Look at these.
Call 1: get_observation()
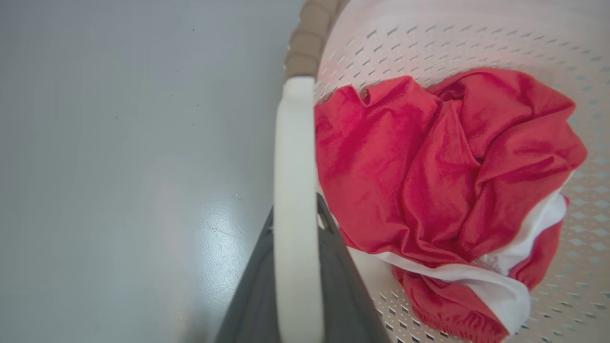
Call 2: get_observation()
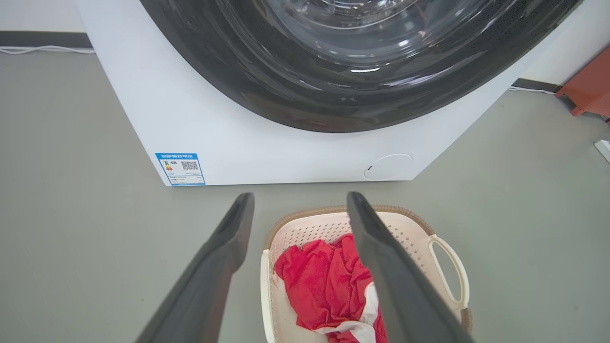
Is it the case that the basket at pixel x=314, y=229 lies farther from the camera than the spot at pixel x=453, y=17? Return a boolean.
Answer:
True
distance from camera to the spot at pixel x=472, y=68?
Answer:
Roughly 33.0 cm.
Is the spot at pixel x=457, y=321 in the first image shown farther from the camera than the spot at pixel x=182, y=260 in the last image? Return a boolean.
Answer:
False
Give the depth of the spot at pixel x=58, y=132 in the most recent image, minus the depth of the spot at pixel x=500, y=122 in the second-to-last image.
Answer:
40.5 cm.
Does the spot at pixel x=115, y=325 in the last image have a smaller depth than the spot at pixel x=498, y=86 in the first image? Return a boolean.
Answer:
False
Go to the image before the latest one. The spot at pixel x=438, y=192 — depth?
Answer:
Roughly 15.7 cm.
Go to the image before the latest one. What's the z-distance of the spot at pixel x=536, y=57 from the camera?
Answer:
Roughly 15.0 cm.
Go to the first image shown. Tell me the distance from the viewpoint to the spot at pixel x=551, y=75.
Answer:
Roughly 15.4 cm.
